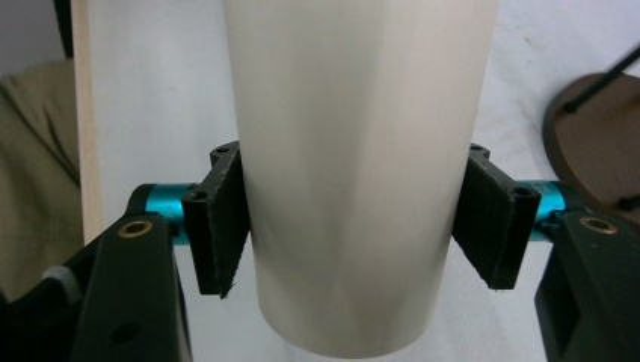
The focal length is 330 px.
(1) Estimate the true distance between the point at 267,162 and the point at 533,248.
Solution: ~174 millimetres.
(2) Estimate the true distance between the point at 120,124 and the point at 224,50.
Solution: ~78 millimetres.
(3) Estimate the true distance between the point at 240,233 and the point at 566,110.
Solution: ~216 millimetres.
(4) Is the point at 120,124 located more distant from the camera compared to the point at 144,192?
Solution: Yes.
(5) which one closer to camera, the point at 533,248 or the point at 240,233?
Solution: The point at 240,233.
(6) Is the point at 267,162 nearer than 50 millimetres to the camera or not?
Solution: No.
